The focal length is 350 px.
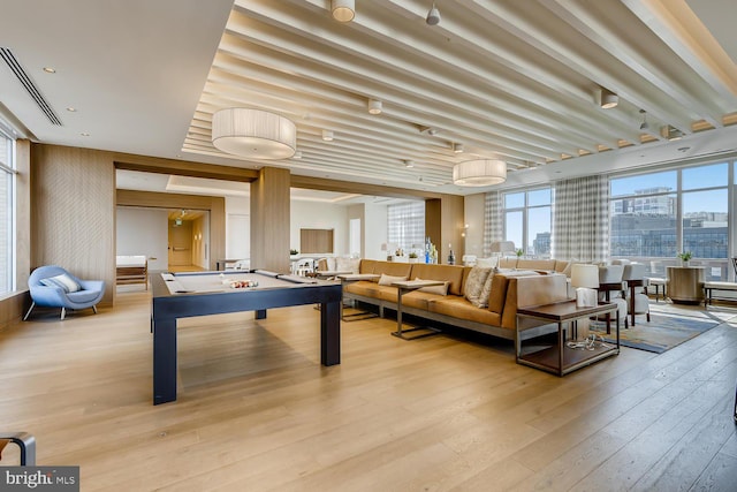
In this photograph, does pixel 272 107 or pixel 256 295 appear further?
pixel 272 107

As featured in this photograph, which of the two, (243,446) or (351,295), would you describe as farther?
(351,295)

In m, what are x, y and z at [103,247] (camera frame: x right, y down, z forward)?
(-4.90, 0.02, 6.42)

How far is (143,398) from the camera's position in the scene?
281cm

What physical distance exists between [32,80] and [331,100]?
3.14 metres

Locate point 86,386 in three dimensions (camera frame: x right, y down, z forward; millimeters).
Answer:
(-2450, 1222, 3027)

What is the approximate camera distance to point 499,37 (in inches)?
128

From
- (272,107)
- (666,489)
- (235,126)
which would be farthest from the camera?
(272,107)

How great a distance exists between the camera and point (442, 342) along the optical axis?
444 cm

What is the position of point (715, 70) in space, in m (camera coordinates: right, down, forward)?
(3.77, -1.90, 3.77)

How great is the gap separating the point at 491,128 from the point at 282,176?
452 cm

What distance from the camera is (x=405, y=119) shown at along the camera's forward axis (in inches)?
198

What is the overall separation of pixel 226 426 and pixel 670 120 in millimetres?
6684

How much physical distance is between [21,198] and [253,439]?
627 cm

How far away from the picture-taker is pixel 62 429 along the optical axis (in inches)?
91.8

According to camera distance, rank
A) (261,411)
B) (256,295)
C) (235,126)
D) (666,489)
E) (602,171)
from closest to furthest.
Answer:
(666,489), (261,411), (256,295), (235,126), (602,171)

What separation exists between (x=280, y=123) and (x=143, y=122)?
239 cm

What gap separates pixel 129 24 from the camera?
271 cm

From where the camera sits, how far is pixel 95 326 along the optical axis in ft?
16.9

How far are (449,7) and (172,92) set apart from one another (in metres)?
3.07

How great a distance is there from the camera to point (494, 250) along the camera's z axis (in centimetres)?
855

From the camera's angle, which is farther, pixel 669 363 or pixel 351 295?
pixel 351 295

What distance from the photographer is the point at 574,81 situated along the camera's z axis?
4.11m
